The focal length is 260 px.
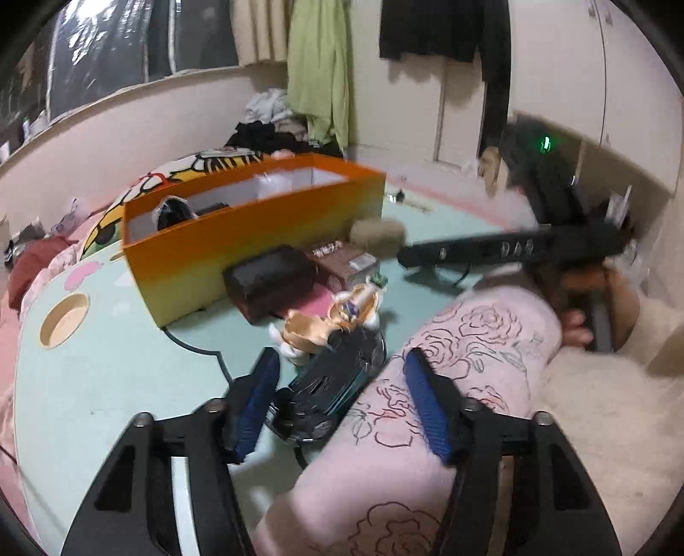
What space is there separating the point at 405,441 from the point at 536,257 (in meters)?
0.12

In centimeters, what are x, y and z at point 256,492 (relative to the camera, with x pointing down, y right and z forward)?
(9.4, -3.8, 9.0)

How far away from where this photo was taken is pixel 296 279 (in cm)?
18.0

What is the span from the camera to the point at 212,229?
0.508ft

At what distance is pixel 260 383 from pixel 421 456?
61 mm

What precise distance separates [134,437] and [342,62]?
1.28 metres

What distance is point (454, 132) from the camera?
809 mm

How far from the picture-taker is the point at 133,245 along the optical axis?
4.71 inches

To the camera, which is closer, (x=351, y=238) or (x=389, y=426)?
(x=389, y=426)

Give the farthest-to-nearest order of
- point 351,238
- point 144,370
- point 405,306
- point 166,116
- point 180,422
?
point 166,116, point 351,238, point 405,306, point 144,370, point 180,422

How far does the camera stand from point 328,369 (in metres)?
0.11

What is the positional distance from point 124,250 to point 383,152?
116.1cm

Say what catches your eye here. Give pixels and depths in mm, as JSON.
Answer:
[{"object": "black toy car", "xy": [325, 389], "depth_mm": 106}, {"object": "pink rose-patterned sleeve", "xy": [470, 355], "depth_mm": 102}]

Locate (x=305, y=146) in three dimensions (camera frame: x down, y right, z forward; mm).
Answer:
(-640, -152, 1086)

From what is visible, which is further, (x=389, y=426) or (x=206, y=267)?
(x=206, y=267)

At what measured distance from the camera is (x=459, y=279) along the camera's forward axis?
22.2 cm

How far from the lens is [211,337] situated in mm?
160

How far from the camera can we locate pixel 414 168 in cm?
100.6
